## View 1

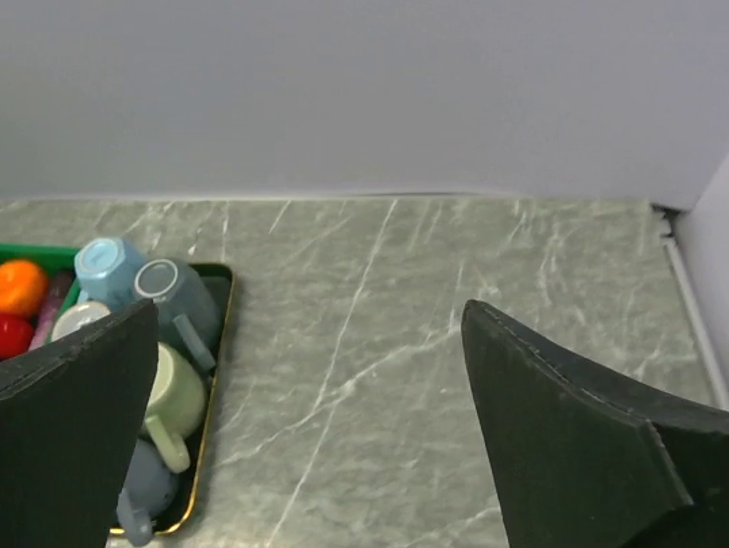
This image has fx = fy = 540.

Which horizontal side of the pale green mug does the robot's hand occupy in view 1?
Right.
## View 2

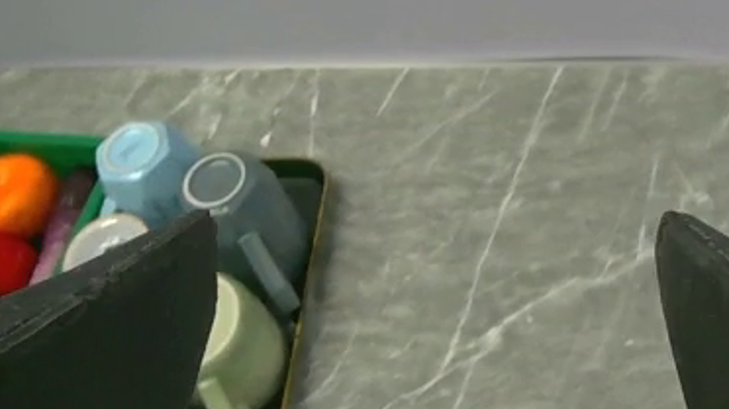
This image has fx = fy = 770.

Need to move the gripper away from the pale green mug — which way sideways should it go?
Right.
